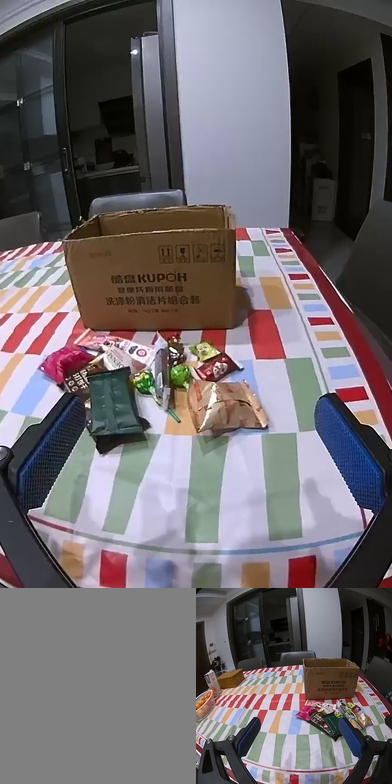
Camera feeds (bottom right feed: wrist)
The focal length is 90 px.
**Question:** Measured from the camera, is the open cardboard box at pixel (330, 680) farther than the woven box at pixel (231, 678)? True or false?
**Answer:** false

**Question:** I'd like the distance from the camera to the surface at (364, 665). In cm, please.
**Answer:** 220.5

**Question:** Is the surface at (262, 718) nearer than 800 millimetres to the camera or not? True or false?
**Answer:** true

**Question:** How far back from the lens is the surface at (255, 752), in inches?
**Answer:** 8.8

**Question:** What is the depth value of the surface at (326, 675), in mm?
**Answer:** 342

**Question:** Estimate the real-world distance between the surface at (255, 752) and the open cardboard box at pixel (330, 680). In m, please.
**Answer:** 0.368

